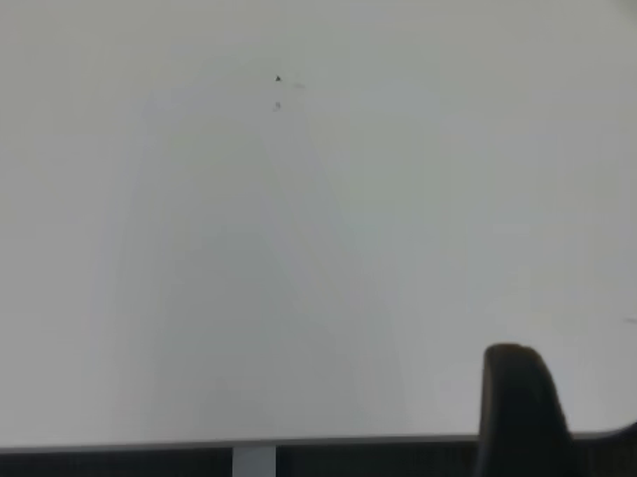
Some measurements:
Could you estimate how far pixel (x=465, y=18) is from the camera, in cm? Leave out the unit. 58.7
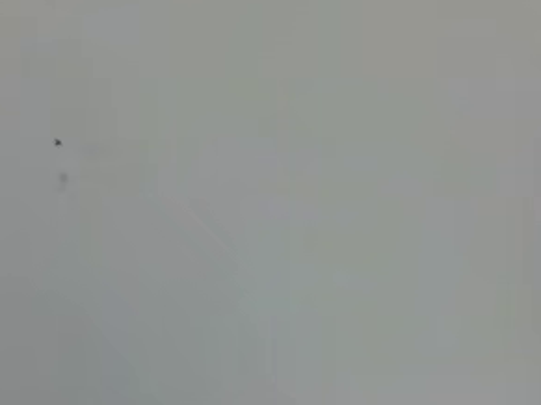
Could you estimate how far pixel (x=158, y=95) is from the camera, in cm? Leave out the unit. 58.4
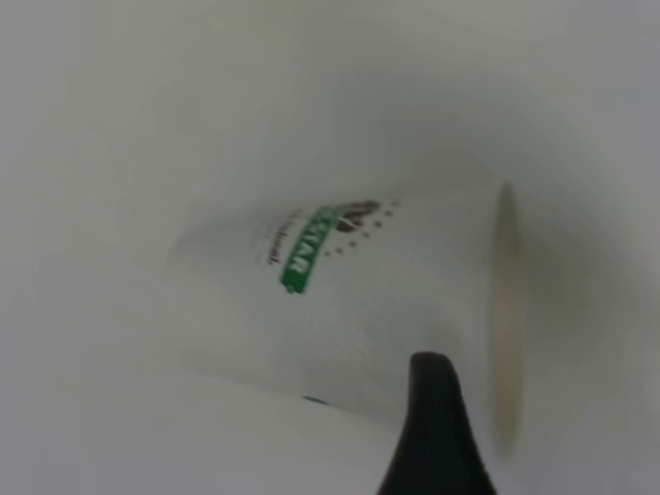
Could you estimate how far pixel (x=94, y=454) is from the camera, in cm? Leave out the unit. 27.6
